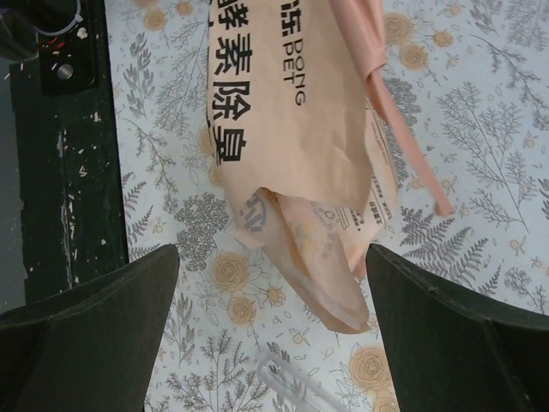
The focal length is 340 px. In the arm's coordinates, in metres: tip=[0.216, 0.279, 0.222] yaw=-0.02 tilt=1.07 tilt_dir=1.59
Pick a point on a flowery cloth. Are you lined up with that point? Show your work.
Flowery cloth: pixel (467, 81)
Where the gripper would land if lowered straight down: (290, 265)
Error right in the image ≈ 0.195 m
Error up in the image ≈ 0.196 m
Image right, in the arm's axes = (cos(yaw), sin(yaw)) = (cos(-0.02), sin(-0.02)) = (1.000, -0.020)
Image up, in the arm's axes = (-sin(yaw), cos(yaw)) = (0.020, 1.000)
Move = error right × image right + error up × image up = 0.195 × (1.000, -0.020) + 0.196 × (0.020, 1.000) = (0.199, 0.192) m
Goal = tip + move = (0.216, 0.279) + (0.199, 0.192) = (0.415, 0.471) m
Distance to move = √(0.199² + 0.192²) = 0.277 m
Lined up (within 0.02 m)? 0.277 ≥ 0.02, so no
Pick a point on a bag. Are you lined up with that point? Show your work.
Bag: pixel (307, 173)
Where the gripper would land if lowered straight down: (290, 265)
Error right in the image ≈ 0.017 m
Error up in the image ≈ 0.041 m
Image right, in the arm's axes = (cos(yaw), sin(yaw)) = (cos(-0.02), sin(-0.02)) = (1.000, -0.020)
Image up, in the arm's axes = (-sin(yaw), cos(yaw)) = (0.020, 1.000)
Move = error right × image right + error up × image up = 0.017 × (1.000, -0.020) + 0.041 × (0.020, 1.000) = (0.018, 0.041) m
Goal = tip + move = (0.216, 0.279) + (0.018, 0.041) = (0.234, 0.320) m
Distance to move = √(0.018² + 0.041²) = 0.045 m
Lined up (within 0.02 m)? 0.045 ≥ 0.02, so no
